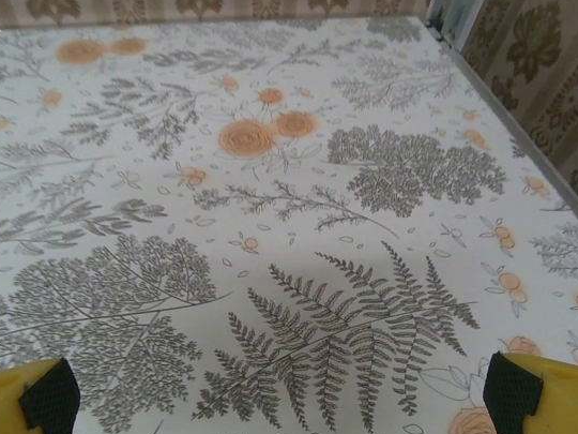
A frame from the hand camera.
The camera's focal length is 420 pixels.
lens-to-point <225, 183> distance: 28.0 cm
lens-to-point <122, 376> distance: 19.8 cm
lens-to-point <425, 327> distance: 22.9 cm
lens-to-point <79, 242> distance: 24.1 cm
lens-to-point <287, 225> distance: 26.3 cm
